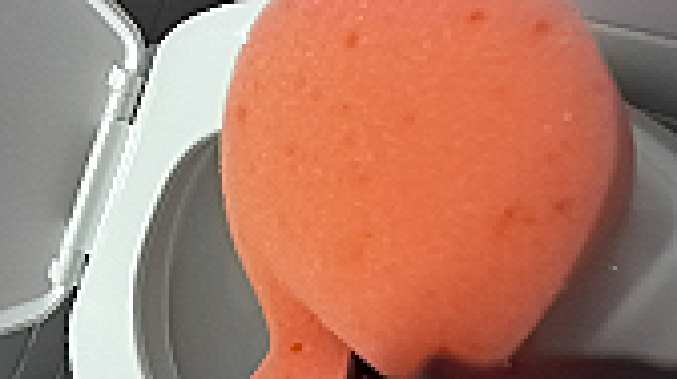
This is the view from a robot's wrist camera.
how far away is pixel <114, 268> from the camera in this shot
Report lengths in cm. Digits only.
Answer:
31.1
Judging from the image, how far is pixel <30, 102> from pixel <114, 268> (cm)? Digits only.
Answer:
15.3
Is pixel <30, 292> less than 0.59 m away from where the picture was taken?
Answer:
yes
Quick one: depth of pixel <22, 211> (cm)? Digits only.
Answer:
30.8
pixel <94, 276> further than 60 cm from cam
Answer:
no
